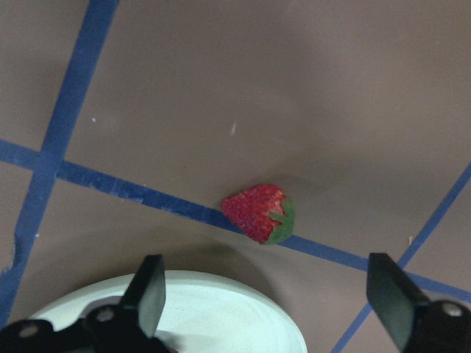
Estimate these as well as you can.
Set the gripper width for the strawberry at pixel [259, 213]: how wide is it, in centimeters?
3 cm.
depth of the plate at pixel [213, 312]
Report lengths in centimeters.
21 cm.
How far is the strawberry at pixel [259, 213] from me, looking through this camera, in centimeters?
17 cm.
